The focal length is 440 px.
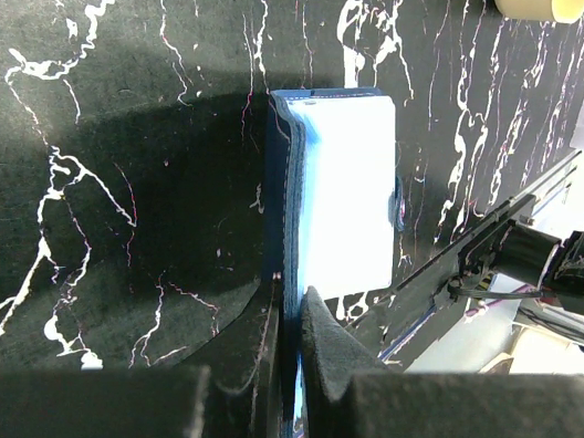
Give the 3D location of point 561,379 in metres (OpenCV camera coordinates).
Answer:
(0.021, 0.012, 0.033)

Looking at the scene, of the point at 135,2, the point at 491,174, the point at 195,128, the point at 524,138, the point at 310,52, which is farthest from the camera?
the point at 524,138

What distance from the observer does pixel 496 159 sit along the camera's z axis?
42.9 cm

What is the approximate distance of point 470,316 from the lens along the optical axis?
22.00 inches

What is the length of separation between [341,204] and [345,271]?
1.33 inches

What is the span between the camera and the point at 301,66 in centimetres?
20.0

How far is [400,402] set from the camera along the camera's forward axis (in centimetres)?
3.1

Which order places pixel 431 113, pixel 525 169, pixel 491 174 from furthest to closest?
pixel 525 169, pixel 491 174, pixel 431 113

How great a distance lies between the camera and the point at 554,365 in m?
0.821

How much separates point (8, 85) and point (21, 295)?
67 millimetres

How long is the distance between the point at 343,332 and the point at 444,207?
30.5 centimetres

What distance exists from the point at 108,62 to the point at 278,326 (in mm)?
100

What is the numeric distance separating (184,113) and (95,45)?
3.8 centimetres

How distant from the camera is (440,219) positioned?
1.242ft

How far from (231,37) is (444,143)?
216 mm

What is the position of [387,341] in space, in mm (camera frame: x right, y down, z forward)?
(87, 111, 388)

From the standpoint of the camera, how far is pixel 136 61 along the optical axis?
146 mm

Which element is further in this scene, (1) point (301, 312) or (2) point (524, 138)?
(2) point (524, 138)

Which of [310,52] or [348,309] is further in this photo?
[348,309]

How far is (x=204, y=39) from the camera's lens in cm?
16.1

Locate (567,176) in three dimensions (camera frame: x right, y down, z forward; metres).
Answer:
(0.437, -0.067, 0.677)

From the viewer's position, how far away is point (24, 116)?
128 millimetres
